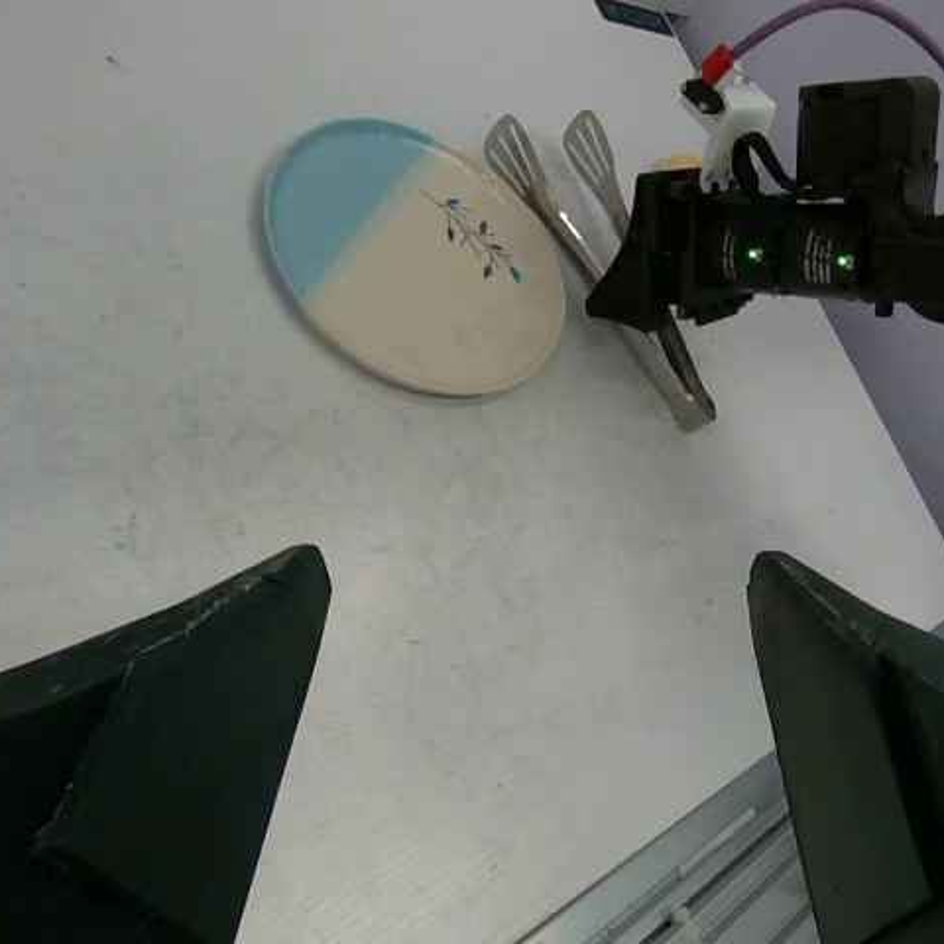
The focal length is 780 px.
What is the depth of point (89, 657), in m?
0.090
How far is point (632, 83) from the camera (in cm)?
74.4
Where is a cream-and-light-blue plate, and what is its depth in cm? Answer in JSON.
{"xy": [408, 250], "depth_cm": 49.9}
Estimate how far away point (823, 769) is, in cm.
10.6
